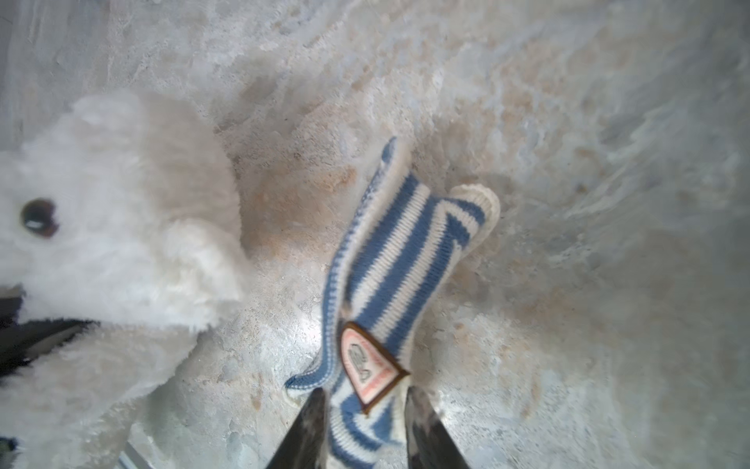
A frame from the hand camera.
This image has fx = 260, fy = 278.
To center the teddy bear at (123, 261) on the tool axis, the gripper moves 9.7 centimeters to the left and 3.5 centimeters up.
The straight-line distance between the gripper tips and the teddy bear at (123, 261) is 10.9 centimeters.
